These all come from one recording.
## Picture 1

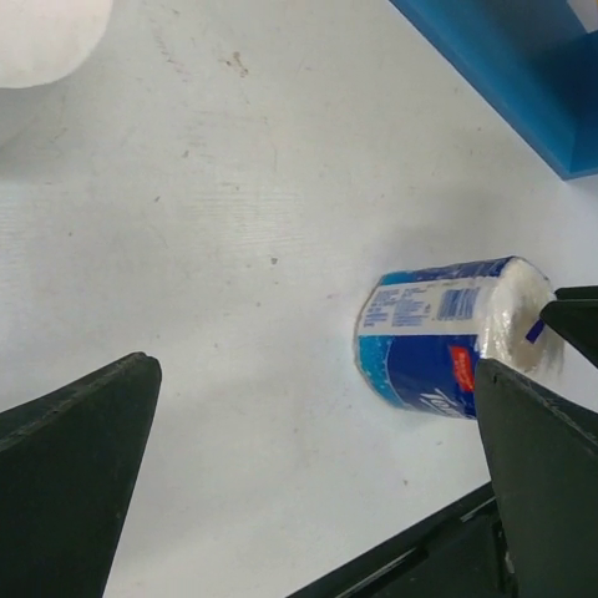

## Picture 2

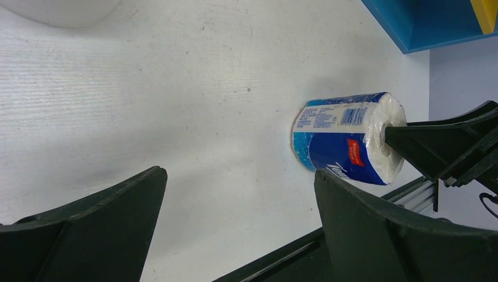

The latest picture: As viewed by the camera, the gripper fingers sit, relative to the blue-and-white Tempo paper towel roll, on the left.
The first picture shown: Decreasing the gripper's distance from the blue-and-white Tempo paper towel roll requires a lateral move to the right.
